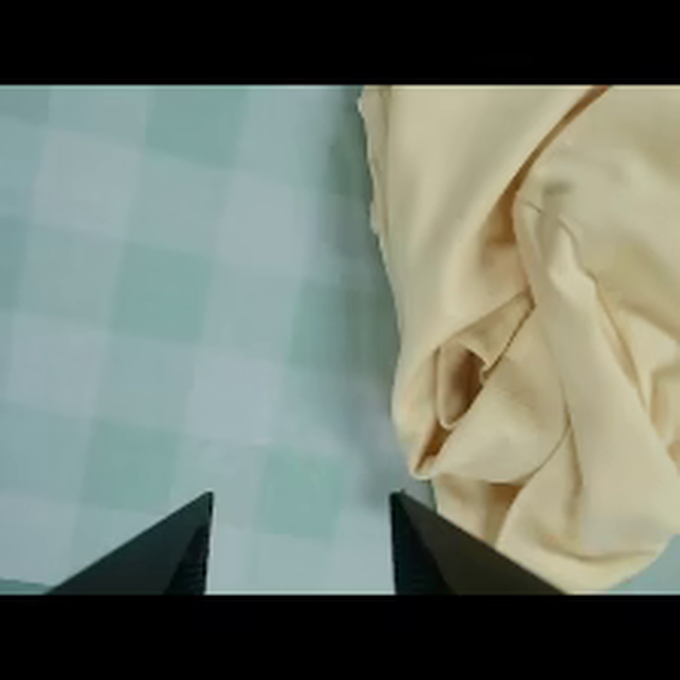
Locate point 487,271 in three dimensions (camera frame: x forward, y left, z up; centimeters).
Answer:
(25.5, -7.0, 3.9)

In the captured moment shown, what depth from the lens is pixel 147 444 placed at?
1.058 ft

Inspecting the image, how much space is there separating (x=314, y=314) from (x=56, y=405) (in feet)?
0.408

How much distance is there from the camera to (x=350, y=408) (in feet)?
1.101

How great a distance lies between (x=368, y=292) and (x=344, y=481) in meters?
0.092

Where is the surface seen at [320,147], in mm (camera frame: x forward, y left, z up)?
(314, -11, 104)

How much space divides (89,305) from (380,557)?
18.7 centimetres

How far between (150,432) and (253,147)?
0.137m

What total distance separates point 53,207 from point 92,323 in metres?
0.052

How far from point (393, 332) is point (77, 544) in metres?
0.179

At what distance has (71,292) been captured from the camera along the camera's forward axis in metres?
0.306

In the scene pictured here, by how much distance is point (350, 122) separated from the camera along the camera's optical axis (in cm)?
31.5

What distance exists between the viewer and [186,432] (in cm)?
32.5

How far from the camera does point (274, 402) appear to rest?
32.9 centimetres

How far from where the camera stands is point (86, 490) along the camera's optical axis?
322 mm

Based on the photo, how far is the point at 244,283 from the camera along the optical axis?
12.50 inches

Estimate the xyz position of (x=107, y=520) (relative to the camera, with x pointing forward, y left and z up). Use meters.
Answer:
(0.326, 0.088, -0.067)

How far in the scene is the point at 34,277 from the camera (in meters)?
0.303
